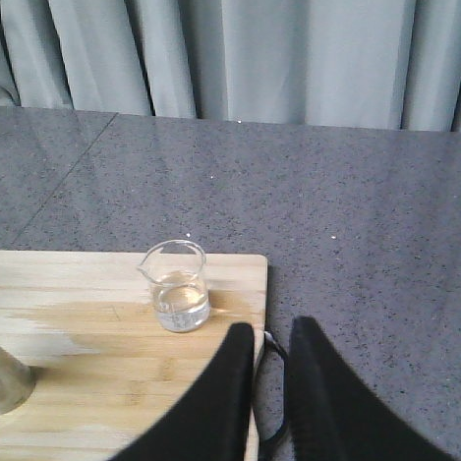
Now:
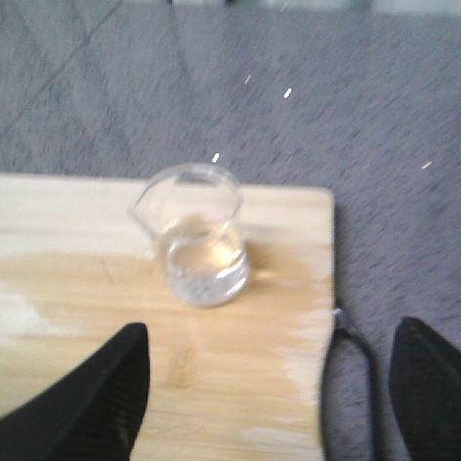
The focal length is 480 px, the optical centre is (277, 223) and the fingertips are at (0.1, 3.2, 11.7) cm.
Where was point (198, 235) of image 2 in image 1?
[179, 285]
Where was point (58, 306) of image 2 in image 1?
[84, 335]
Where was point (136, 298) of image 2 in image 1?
[135, 328]
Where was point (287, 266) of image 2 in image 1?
[235, 305]
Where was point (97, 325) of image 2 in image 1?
[112, 346]
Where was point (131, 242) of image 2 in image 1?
[131, 293]
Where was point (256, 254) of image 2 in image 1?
[214, 298]
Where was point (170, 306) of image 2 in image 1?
[158, 332]
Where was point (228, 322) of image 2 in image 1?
[196, 341]
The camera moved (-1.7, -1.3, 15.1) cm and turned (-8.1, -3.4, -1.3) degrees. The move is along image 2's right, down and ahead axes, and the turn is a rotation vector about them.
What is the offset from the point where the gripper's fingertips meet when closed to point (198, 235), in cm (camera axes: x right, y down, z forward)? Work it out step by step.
Same point in image 1: (179, 285)
Lens distortion: small, but the shift is too small to rely on once the turn is undone
Depth ≈ 23.2 cm
Right of the camera = (x - centre x) · depth / focal length = (198 - 277) · 23.2 / 480 = -3.8 cm
Down from the camera = (y - centre y) · depth / focal length = (235 - 223) · 23.2 / 480 = 0.6 cm
Offset = (right, down, depth) - fingertips = (-3.8, 0.6, 23.2) - (0.1, 3.2, 11.7) = (-3.9, -2.6, 11.5) cm
If I closed now, would that point be between the fingertips? no
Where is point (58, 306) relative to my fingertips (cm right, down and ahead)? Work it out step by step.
Same point in image 1: (84, 335)
Lens distortion: small
Corrected for the turn = (84, 335) rotated by (8.1, 3.4, 1.3) degrees = (119, 260)
Shift in x = 119 - 58 = 61 px
Pixels from centre = 119 - 277 = -158 px
Depth = (focal length · move right - pixels from centre · move ahead) / shift = (480 · (-1.7) - (-158) · 15.1) / 61 = (-816 - (-2385.8)) / 61 = 1569.8 / 61 = 25.7 cm
Right of the camera = (x - centre x) · depth / focal length = (58 - 277) · 25.7 / 480 = -11.7 cm
Down from the camera = (y - centre y) · depth / focal length = (306 - 223) · 25.7 / 480 = 4.4 cm
Offset = (right, down, depth) - fingertips = (-11.7, 4.4, 25.7) - (0.1, 3.2, 11.7) = (-11.8, 1.2, 14.0) cm
If I closed now, would that point be between the fingertips? no
